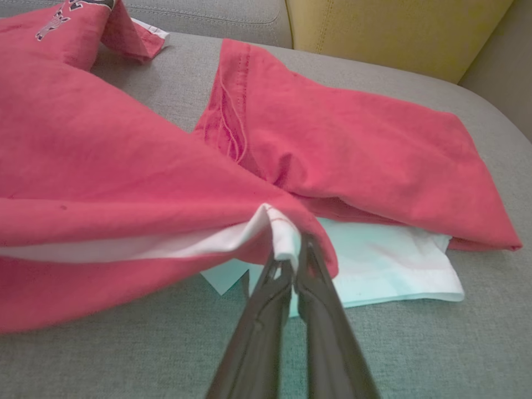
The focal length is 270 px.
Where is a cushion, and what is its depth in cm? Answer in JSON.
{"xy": [396, 33], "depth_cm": 42.7}
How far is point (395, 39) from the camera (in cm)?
43.4
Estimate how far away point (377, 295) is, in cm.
15.7
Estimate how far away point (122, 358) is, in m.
0.121
